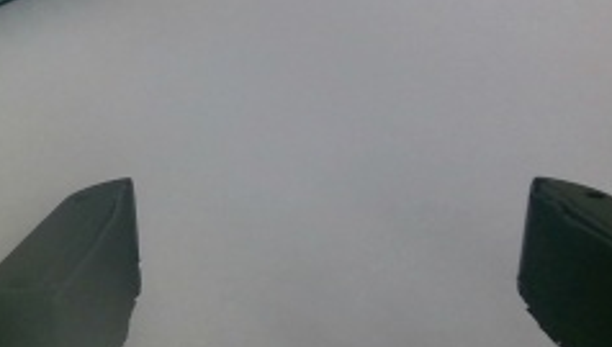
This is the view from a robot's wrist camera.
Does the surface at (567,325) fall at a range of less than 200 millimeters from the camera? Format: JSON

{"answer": true}

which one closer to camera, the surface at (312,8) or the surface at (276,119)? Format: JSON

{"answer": "surface at (276,119)"}

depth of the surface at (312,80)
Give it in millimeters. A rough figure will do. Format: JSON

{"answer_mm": 258}

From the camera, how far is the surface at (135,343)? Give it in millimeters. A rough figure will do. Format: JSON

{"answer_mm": 167}

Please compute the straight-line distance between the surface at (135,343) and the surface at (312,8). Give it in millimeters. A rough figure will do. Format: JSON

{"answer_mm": 203}

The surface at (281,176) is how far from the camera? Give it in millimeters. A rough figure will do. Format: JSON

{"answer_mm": 216}

